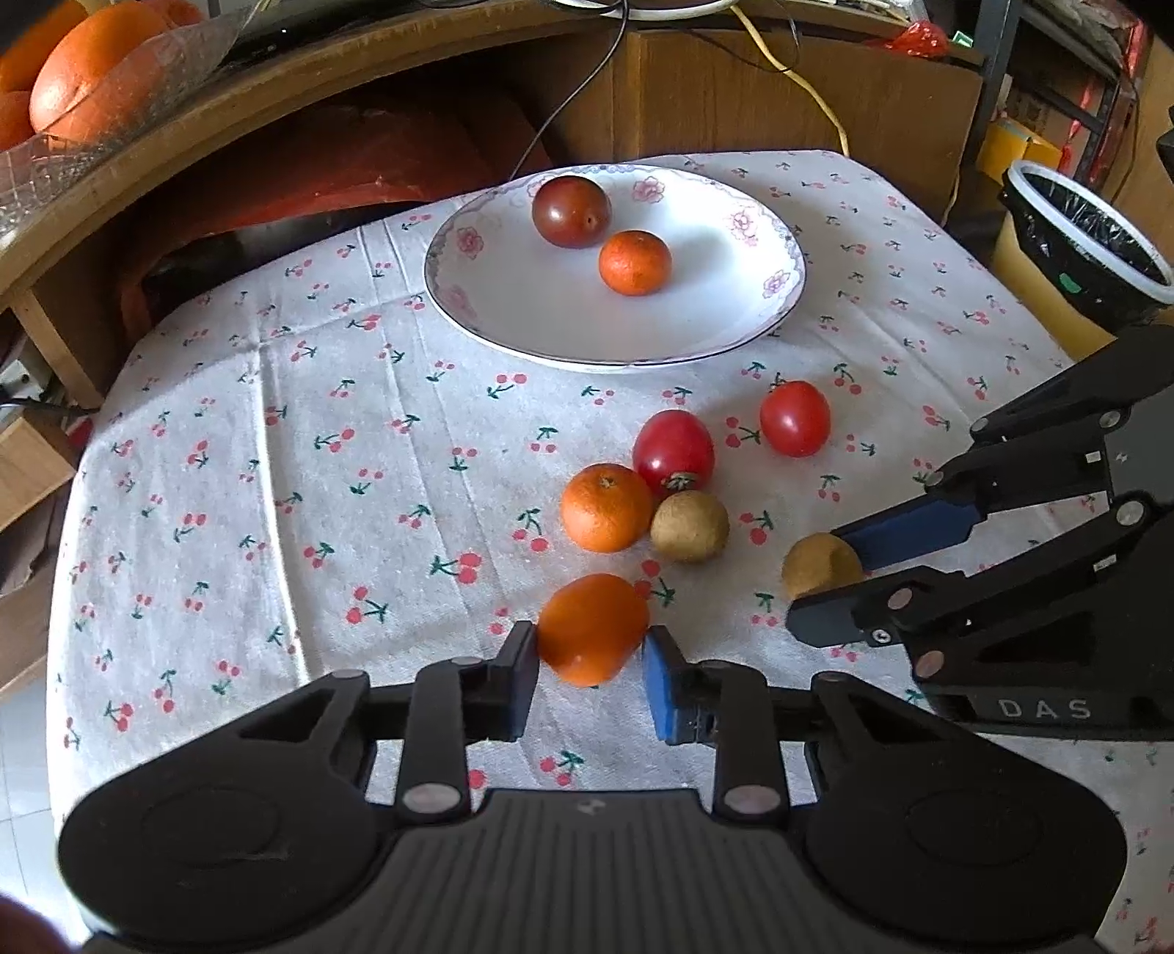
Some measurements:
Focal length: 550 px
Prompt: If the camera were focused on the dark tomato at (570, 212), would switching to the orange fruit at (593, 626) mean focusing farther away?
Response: No

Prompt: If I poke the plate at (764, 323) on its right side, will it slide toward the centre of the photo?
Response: Yes

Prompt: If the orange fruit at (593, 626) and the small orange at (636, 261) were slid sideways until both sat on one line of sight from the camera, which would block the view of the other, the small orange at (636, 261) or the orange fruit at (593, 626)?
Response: The orange fruit

